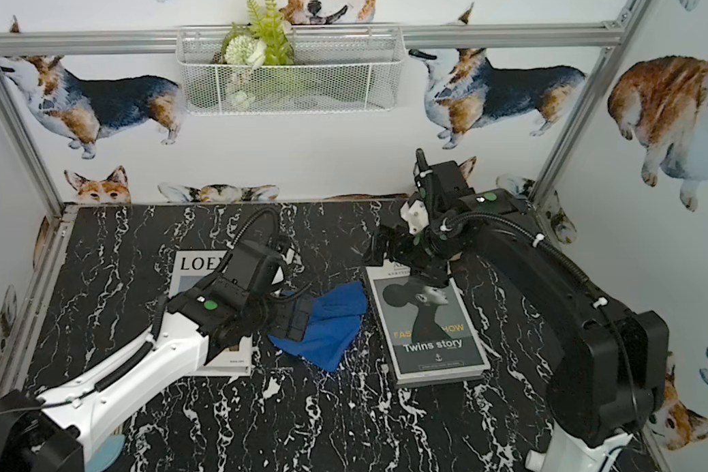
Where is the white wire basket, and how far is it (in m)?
(362, 67), 0.856 m
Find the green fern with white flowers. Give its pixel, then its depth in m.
(264, 41), 0.833 m
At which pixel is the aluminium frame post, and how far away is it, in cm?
(618, 32), 93.6 cm
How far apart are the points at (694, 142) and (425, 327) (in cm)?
53.5
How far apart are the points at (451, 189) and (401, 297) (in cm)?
35.8
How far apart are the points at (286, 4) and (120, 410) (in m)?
0.75
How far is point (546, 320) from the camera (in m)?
0.56
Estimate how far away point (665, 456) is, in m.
0.90
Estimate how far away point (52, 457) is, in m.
0.42
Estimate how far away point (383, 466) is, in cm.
85.2
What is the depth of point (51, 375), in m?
0.96
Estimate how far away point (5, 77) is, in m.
1.00
